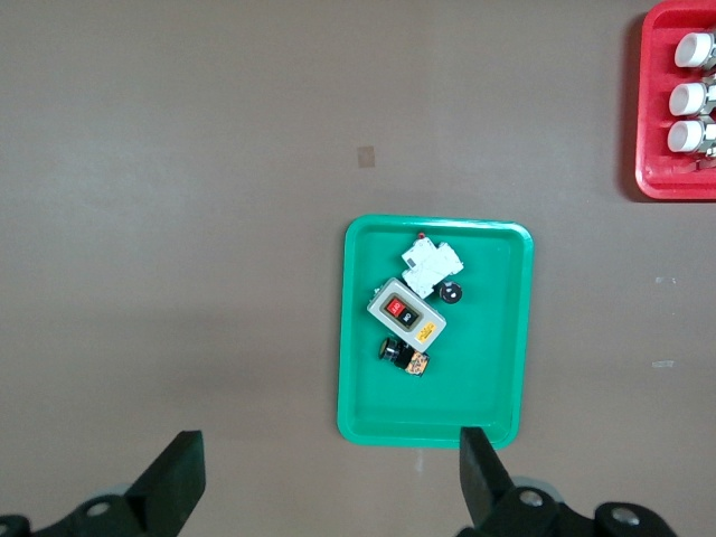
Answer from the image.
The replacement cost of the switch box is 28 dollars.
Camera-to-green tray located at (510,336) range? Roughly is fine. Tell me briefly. It's roughly 0.63 meters from the lens.
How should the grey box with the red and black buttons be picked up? It should be gripped gently by its sides, without pressing the buttons.
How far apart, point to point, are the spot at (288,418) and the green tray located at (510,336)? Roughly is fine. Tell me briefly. ~0.35 meters
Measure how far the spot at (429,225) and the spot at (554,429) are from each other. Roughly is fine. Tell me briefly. 0.37 meters
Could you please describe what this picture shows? The picture shows a plain greyish-brown surface viewed from above, with a green tray holding several small electrical-looking components, part of a red tray containing white-capped items at the upper right, and dark gripper fingers along the bottom edge.
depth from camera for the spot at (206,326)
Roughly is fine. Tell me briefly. Roughly 0.64 meters.
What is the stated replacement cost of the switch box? The stated replacement cost is 28 dollars.
